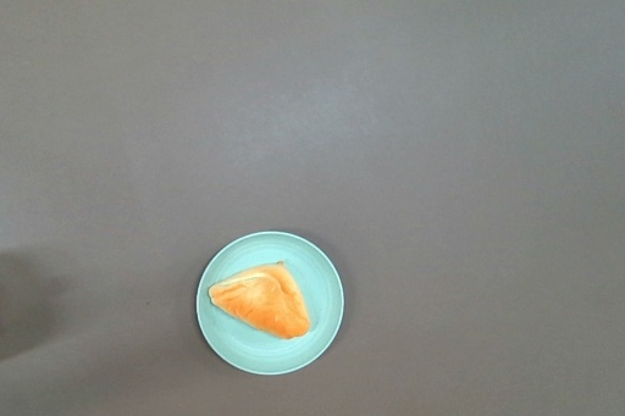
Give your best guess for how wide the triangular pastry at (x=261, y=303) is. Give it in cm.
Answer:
9.9 cm or so.
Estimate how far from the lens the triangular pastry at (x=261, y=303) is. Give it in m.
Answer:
Somewhere near 0.614 m.
